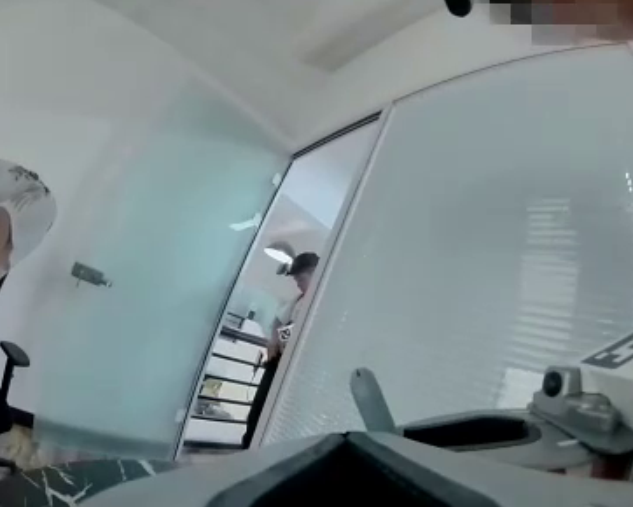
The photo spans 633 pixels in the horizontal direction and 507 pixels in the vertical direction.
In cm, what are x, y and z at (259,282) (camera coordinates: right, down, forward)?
(-49.7, 24.3, 229.1)

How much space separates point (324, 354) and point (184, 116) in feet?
5.881

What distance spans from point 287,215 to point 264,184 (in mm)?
515

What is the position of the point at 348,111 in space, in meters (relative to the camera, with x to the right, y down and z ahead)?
(0.198, -0.964, 1.725)

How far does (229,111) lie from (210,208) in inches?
29.79

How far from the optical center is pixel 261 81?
211.9 centimetres

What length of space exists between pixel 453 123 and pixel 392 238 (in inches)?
21.63

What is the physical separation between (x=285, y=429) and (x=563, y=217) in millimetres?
1066

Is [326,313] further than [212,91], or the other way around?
[212,91]

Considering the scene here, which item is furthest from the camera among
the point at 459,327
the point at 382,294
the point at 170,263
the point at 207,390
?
the point at 207,390

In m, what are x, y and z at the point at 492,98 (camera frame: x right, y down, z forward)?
(0.646, -0.631, 0.854)

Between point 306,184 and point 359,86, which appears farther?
point 306,184

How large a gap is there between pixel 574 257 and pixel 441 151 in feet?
2.038

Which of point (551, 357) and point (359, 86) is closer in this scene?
point (551, 357)

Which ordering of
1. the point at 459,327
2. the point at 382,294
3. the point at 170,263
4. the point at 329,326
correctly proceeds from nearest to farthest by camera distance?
the point at 459,327, the point at 382,294, the point at 329,326, the point at 170,263

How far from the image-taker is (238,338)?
223.4cm

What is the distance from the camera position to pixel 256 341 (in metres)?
2.317

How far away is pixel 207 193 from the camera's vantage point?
70.58 inches

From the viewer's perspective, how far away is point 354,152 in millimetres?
1749

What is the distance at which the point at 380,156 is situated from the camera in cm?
119.5

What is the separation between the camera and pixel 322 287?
1.030 metres

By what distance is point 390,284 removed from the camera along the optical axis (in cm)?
79.3

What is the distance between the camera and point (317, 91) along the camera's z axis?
2.481 m
